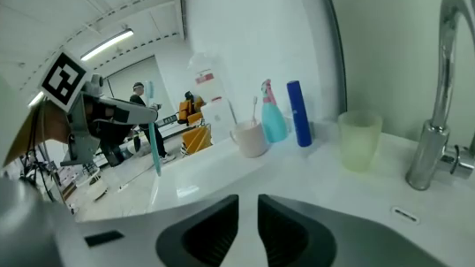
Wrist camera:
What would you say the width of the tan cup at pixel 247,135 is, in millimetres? 84 millimeters
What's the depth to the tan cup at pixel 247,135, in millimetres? 358 millimeters
